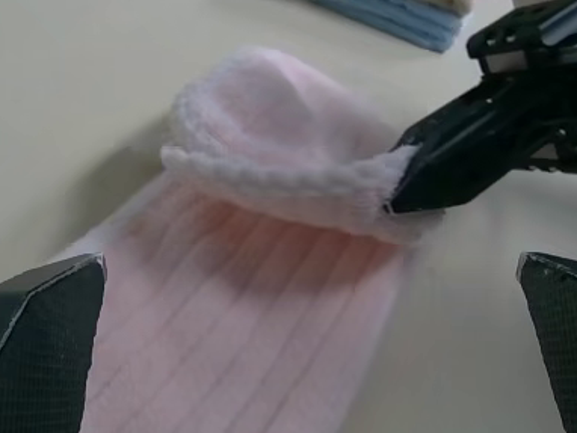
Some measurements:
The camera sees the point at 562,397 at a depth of 9.2 cm.
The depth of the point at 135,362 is 18.8 cm.
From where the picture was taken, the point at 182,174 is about 22.1 cm away.
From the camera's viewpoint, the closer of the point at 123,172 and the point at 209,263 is the point at 209,263.
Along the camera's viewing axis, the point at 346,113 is 28.7 cm out.
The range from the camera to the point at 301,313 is 22.5 cm.
